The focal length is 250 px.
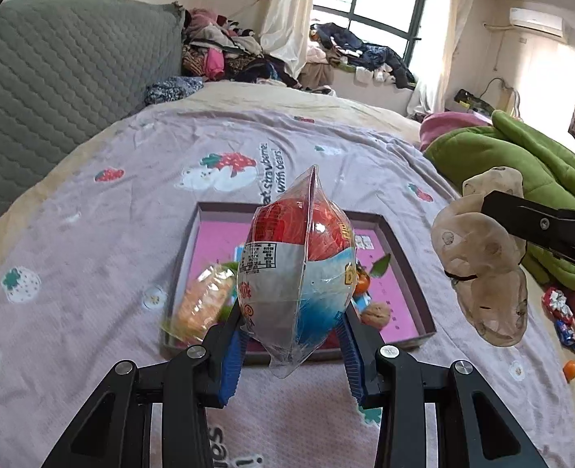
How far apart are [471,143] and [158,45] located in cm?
144.2

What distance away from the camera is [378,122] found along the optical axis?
107.8 centimetres

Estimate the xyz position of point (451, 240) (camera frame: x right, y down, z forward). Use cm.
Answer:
(8.3, 0.3, 10.9)

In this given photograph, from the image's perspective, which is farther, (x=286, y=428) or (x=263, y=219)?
(x=286, y=428)

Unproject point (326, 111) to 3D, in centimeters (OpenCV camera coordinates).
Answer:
(17.1, -55.7, 104.1)

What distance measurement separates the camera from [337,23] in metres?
2.267

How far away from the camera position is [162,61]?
985mm

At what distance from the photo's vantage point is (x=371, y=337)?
81 millimetres

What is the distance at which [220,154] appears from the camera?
1.728 ft

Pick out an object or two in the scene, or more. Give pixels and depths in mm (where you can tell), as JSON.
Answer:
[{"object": "walnut", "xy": [375, 314], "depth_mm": 262}, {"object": "orange snack packet", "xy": [202, 306], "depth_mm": 222}, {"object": "shallow pink-lined tray", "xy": [416, 285], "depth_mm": 300}, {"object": "green blanket", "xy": [524, 171]}, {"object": "lilac strawberry-print sheet", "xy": [116, 244], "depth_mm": 301}]

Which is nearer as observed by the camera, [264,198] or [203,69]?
[264,198]

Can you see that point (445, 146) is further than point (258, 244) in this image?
Yes

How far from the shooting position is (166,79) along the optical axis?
1.096 m

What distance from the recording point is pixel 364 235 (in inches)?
15.66

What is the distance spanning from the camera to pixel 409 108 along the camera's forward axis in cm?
240.6

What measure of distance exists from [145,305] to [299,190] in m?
0.244

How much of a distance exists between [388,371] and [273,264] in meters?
0.052

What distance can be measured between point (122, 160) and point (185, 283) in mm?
384
